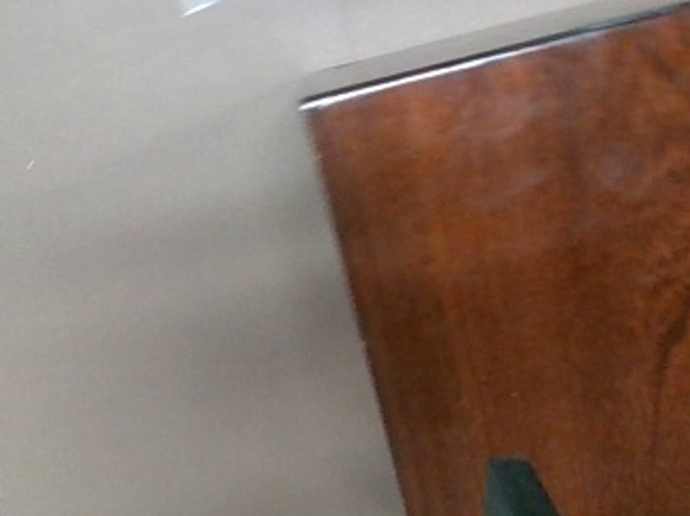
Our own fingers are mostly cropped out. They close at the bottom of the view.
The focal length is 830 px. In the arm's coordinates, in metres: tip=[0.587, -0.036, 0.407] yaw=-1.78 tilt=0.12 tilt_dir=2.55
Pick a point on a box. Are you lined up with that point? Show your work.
Box: at (665, 300)
Spot straight below the gripper: (299, 152)
Error right in the image ~ 0.165 m
Error up in the image ~ -0.032 m
Image right, in the arm's axes = (cos(yaw), sin(yaw)) = (cos(-1.78), sin(-1.78)) = (-0.208, -0.978)
Image up, in the arm's axes = (-sin(yaw), cos(yaw)) = (0.978, -0.208)
Move = error right * image right + error up * image up = 0.165 * (-0.208, -0.978) + (-0.032) * (0.978, -0.208) = (-0.066, -0.155) m
Target = tip + move = (0.587, -0.036) + (-0.066, -0.155) = (0.521, -0.191) m
Distance to move = sqrt((-0.066)**2 + (-0.155)**2) = 0.168 m
Lined up (within 0.02 m)? 0.168 >= 0.02, so no
